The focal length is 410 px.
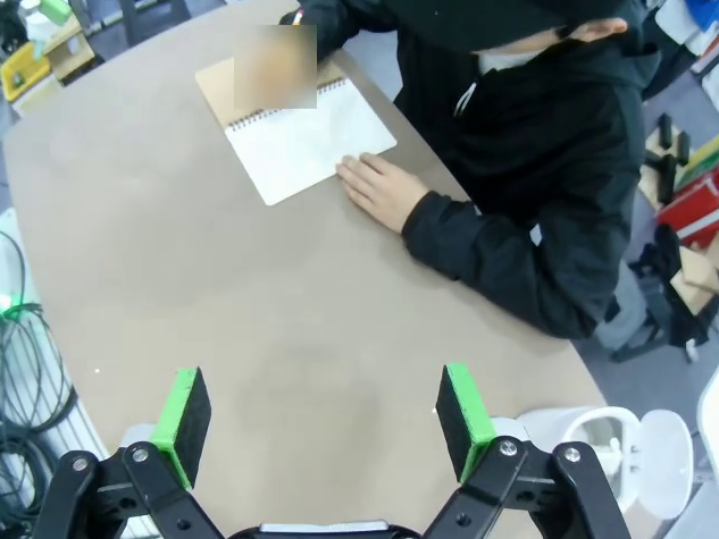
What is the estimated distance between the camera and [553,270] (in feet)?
1.528

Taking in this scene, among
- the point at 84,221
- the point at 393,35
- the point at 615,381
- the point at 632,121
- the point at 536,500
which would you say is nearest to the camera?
the point at 536,500

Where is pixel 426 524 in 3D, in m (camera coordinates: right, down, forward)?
(0.082, 0.312, 0.433)

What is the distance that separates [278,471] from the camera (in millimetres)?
434

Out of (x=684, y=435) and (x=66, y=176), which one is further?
(x=66, y=176)

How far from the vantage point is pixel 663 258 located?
1.126 m

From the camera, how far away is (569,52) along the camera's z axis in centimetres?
37.8

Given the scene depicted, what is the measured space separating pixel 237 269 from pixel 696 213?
1.961 meters

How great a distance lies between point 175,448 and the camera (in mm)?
94

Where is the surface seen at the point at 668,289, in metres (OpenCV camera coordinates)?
(1.030, 0.062, 1.103)

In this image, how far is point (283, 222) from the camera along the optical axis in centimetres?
52.1

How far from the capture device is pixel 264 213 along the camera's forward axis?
522 mm

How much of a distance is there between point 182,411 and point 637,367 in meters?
1.941

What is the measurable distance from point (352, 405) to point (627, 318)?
104.8 cm

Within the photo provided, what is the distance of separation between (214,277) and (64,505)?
0.443 meters

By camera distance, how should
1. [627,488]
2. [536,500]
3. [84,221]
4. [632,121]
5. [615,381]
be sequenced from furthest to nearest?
[615,381] → [84,221] → [632,121] → [627,488] → [536,500]

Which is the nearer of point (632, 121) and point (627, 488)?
point (627, 488)

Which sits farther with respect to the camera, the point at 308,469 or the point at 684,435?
the point at 308,469

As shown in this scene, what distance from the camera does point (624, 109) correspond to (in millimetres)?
376

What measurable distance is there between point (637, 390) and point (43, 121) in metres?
2.149

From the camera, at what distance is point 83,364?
43.5 centimetres

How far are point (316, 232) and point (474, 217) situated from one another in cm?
19.8

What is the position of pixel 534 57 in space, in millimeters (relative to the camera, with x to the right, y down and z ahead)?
(207, -254, 416)
